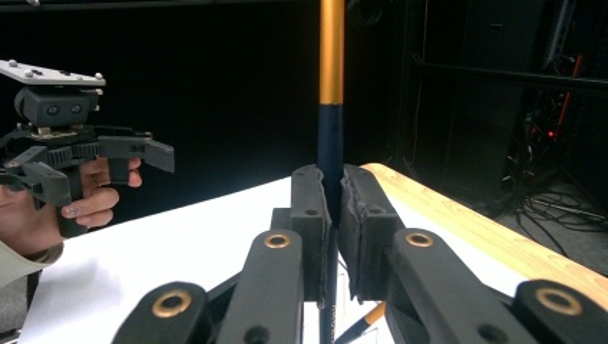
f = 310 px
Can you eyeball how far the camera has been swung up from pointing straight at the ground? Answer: around 64 degrees
